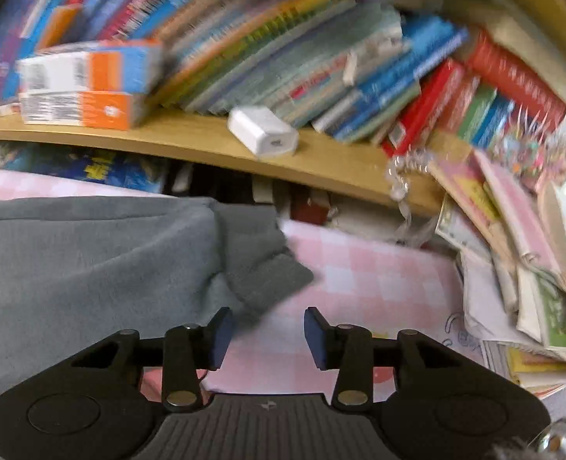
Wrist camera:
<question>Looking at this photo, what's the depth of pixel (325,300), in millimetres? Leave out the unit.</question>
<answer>212</answer>
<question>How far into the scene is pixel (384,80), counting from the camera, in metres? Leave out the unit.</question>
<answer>0.257</answer>
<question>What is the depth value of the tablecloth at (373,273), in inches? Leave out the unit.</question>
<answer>9.6</answer>
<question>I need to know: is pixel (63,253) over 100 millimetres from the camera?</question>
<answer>yes</answer>
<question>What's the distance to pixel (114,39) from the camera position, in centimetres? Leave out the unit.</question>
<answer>20.7</answer>
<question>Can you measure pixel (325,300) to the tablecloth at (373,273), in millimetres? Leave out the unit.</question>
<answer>59</answer>
